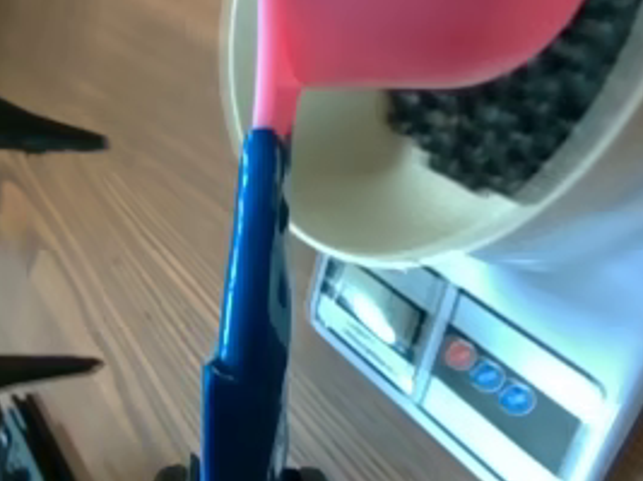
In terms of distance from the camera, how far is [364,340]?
13.57 inches

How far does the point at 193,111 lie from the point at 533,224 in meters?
0.337

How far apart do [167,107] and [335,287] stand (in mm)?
228

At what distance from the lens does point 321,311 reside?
0.368 meters

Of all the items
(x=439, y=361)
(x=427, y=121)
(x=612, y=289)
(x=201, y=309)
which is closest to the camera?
(x=612, y=289)

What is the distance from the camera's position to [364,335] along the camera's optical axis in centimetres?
34.4

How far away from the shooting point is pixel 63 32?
670 millimetres

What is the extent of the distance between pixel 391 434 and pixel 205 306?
16.2 centimetres

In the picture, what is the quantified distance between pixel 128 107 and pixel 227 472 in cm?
52.7

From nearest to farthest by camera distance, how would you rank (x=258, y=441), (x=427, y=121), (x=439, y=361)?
(x=258, y=441) < (x=427, y=121) < (x=439, y=361)

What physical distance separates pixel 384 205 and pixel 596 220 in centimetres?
7.1

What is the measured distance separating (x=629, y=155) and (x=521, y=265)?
3.10 inches

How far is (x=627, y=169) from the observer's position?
0.211 meters

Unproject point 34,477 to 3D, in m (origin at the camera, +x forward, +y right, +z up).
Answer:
(0.596, -0.225, -0.186)

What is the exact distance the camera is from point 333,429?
38.2 cm

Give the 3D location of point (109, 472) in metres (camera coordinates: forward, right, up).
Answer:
(0.559, -0.155, -0.169)

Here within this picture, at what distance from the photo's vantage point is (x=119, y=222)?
0.567 m

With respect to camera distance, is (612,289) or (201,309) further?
(201,309)

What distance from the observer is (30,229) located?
703mm

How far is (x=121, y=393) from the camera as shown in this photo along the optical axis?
54.9 centimetres

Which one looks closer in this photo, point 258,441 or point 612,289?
point 258,441

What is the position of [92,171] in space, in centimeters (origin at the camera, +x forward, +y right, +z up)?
(60.9, -18.3, 5.5)

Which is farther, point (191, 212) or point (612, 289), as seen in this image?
point (191, 212)
